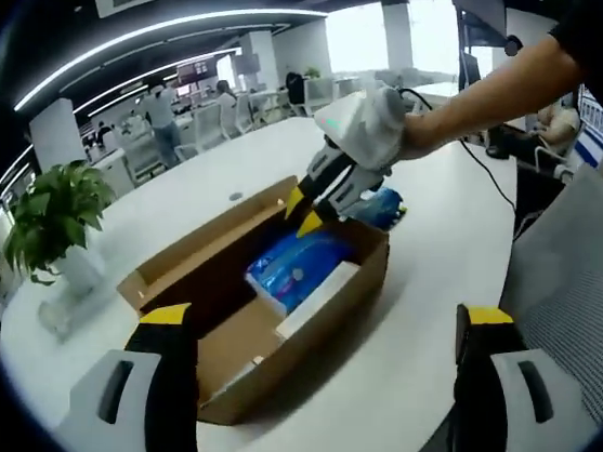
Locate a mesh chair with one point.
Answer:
(594, 316)

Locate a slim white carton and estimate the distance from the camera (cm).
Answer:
[318,296], 23.6 cm

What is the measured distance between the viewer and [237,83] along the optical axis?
133.52 inches

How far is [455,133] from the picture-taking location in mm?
202

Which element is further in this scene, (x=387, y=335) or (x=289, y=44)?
(x=289, y=44)

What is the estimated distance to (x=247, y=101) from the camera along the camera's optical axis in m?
2.68

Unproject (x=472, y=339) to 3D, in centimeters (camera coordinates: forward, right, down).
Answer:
(6.4, 6.6, 4.7)

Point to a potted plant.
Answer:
(53, 213)

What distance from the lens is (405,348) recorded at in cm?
22.4

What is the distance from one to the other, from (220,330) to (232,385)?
0.479 ft

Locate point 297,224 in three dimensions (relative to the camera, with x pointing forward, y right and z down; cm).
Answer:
(35.0, -0.7, -0.3)

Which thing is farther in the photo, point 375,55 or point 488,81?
point 375,55

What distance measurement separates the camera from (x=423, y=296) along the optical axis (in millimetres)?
271

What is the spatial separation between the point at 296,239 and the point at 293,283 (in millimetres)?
72

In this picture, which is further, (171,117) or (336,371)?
(171,117)

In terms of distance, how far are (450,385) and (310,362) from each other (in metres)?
0.17

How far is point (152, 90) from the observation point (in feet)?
6.32

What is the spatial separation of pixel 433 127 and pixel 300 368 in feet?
1.01

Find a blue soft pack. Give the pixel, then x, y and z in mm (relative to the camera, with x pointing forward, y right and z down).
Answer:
(297, 265), at (285, -6, 49)

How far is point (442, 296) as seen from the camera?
0.26 m

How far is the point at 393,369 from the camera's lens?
208 mm

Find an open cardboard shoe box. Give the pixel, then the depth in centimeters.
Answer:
(335, 321), 23.4 centimeters
